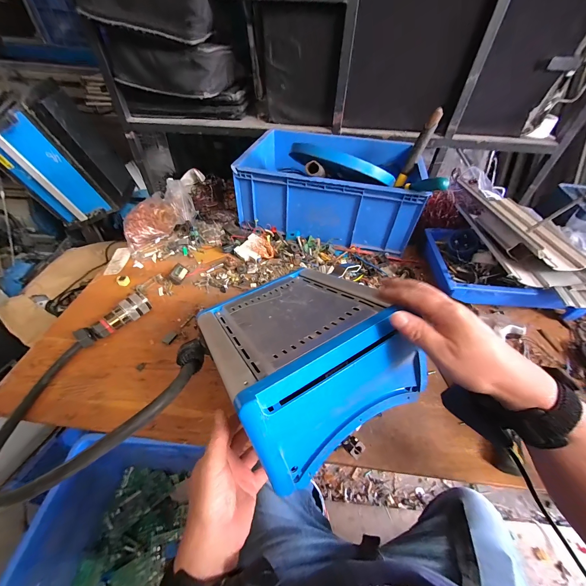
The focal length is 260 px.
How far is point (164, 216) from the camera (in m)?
0.649
